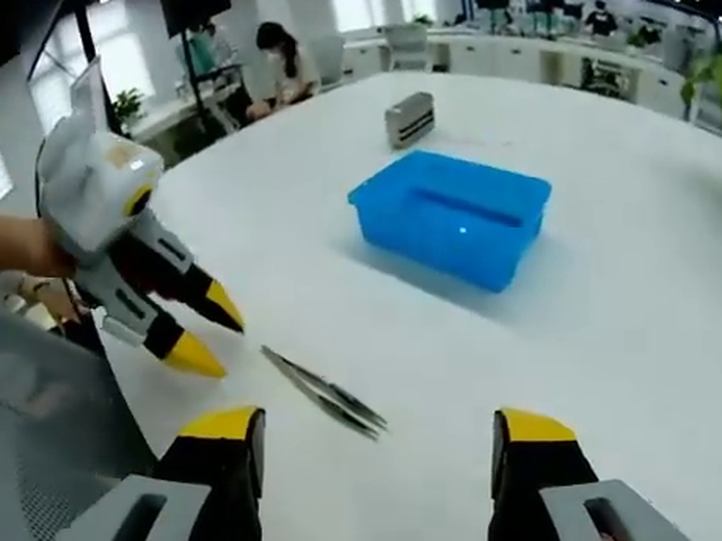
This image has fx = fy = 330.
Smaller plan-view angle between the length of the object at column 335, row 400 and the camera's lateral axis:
41°
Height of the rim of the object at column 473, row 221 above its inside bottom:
5cm
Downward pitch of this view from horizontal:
42°
